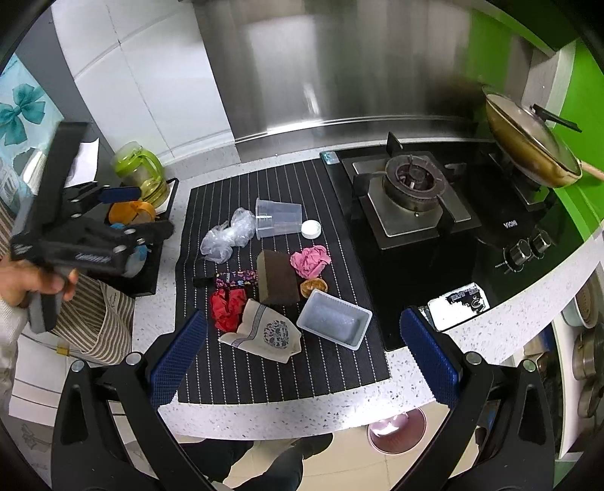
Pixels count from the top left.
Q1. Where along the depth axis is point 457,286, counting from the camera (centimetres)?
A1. 29

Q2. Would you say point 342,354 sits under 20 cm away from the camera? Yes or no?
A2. No.

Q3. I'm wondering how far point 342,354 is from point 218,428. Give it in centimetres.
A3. 21

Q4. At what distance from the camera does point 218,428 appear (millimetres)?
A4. 230

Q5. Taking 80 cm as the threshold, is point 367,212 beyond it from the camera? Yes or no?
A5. No.

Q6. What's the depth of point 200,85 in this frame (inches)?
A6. 13

